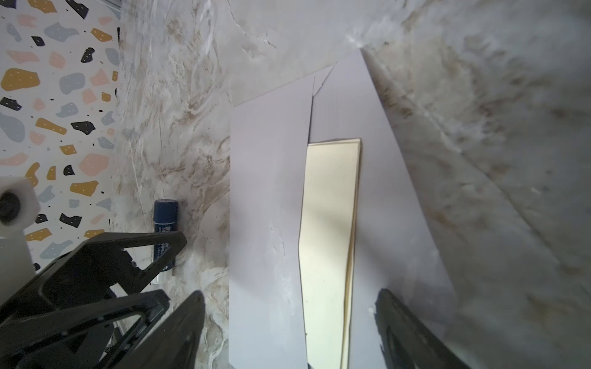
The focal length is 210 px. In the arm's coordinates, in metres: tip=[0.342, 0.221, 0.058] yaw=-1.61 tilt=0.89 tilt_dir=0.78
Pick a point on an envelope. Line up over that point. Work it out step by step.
Envelope: pixel (265, 208)
Spot straight below the gripper: (333, 276)
Offset right in the picture ≈ -0.059 m
Offset up in the picture ≈ 0.038 m
Picture right, in the arm's axes = (cos(yaw), sin(yaw)) = (cos(-1.61), sin(-1.61)) = (-0.039, -0.999)
Picture up, in the arm's axes = (-sin(yaw), cos(yaw)) = (0.999, -0.039)
Move = offset right * picture right + offset up * picture up = -0.059 * (-0.039, -0.999) + 0.038 * (0.999, -0.039) = (0.040, 0.057) m
Goal = tip + move = (0.342, 0.221) + (0.040, 0.057) = (0.382, 0.278) m
Distance to move = sqrt(0.040^2 + 0.057^2) = 0.070 m
Lined up already (within 0.02 m)? 0.070 >= 0.02, so no
